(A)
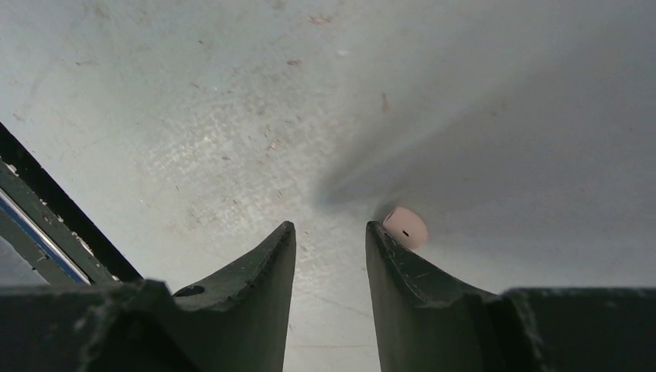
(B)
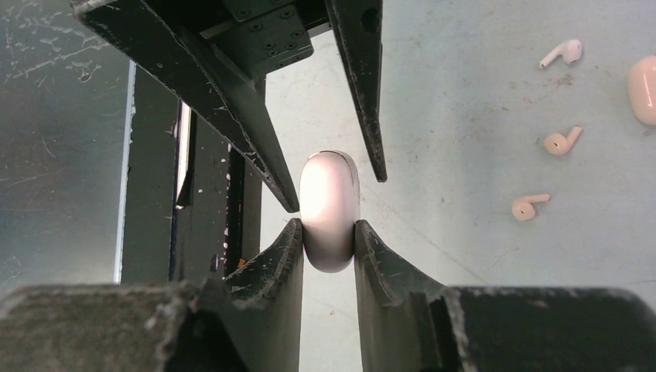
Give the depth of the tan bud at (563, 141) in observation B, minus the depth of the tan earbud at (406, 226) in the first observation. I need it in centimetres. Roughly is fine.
12cm
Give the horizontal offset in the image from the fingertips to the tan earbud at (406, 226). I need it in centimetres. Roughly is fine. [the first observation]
3cm right
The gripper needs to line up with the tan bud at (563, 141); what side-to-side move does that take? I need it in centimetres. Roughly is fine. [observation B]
18cm right
